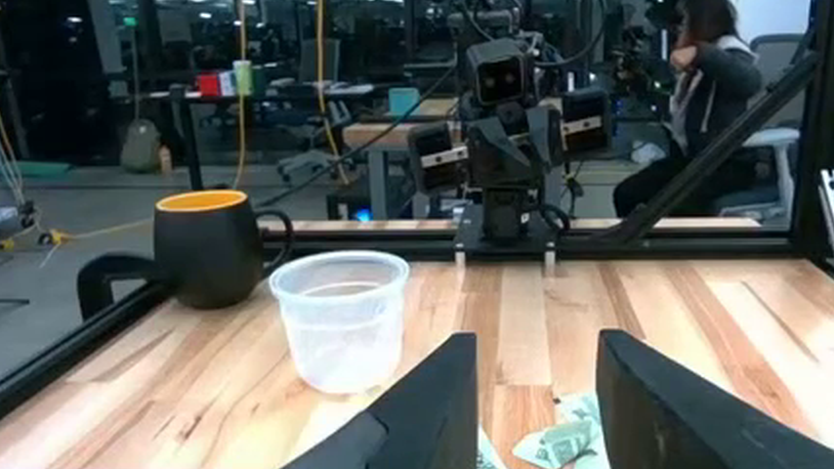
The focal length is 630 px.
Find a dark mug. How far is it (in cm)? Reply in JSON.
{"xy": [206, 237], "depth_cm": 60.8}
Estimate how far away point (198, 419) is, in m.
0.451
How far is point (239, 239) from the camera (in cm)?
63.0
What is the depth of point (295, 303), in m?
0.448
